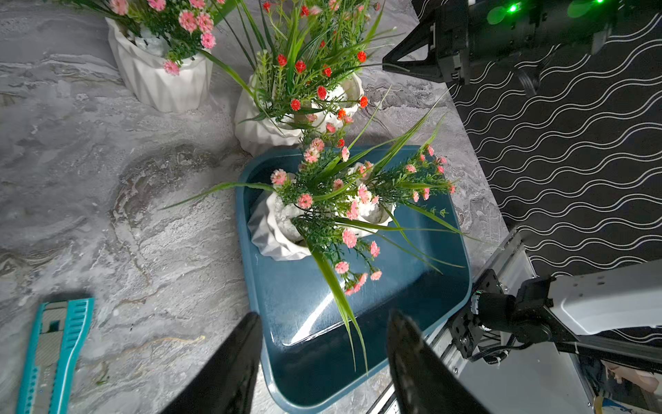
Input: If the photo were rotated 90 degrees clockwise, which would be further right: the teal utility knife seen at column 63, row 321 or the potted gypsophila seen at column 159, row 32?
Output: the potted gypsophila
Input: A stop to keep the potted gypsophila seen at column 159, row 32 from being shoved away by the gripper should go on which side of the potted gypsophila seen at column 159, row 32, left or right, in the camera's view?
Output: left
